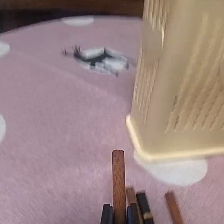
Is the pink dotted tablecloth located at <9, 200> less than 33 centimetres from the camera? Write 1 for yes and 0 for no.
1
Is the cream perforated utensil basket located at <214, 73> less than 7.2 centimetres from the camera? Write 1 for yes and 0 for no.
0
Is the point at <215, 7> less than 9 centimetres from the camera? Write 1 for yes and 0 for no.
0
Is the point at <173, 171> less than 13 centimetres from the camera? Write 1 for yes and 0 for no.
0
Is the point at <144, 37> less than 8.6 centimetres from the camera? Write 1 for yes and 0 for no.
0
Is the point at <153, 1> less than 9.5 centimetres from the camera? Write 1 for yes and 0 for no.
0
